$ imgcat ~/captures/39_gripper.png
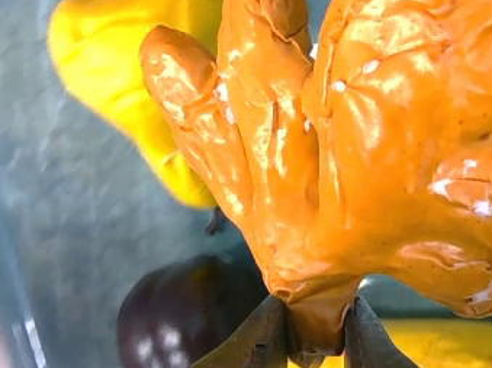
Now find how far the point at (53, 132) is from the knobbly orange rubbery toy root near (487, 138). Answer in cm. 26.1 cm
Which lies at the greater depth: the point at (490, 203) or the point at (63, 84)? the point at (63, 84)
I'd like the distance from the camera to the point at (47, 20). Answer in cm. 29.4 cm
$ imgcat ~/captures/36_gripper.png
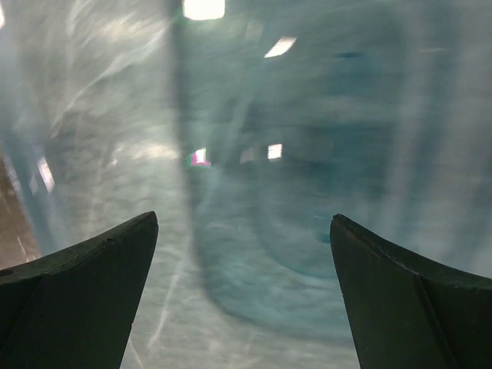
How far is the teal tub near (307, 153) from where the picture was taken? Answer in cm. 17.3 cm
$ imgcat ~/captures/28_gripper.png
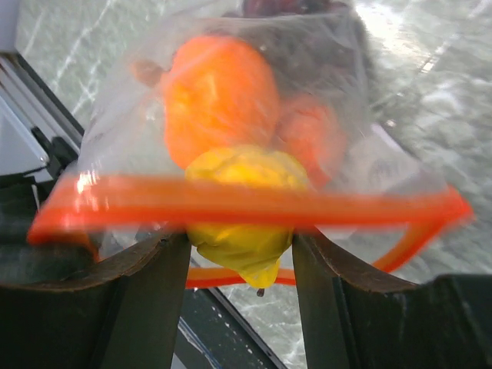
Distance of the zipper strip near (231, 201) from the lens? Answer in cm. 9.9 cm
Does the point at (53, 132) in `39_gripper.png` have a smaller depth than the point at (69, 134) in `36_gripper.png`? no
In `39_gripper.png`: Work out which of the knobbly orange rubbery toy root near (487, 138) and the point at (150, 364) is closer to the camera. the knobbly orange rubbery toy root near (487, 138)
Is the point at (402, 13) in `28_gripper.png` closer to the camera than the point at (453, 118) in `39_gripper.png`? no
